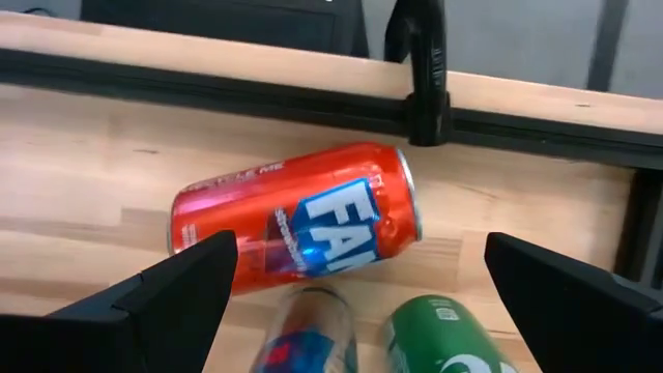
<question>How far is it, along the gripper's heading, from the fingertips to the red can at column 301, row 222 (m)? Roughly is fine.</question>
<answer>approximately 0.03 m</answer>
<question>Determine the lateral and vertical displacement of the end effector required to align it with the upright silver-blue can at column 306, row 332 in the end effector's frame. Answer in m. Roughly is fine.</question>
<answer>0.03 m left / 0.07 m down</answer>
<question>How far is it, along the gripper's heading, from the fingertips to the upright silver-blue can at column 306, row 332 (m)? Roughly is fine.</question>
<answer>approximately 0.03 m</answer>
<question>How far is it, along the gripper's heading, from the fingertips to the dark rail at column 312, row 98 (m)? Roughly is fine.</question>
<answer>approximately 0.11 m</answer>
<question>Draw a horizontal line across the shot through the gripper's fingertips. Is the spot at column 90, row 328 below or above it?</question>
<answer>below</answer>
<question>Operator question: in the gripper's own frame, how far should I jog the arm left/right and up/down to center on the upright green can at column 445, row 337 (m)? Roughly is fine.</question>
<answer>0.04 m right / 0.08 m down</answer>
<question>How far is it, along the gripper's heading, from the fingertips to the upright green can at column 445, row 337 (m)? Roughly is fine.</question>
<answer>approximately 0.04 m</answer>
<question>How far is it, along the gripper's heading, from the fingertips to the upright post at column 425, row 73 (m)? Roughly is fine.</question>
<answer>approximately 0.09 m</answer>
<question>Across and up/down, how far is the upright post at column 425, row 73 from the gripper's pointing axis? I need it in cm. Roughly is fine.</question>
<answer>3 cm right / 5 cm up</answer>
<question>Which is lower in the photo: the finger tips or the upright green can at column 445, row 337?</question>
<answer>the upright green can at column 445, row 337</answer>
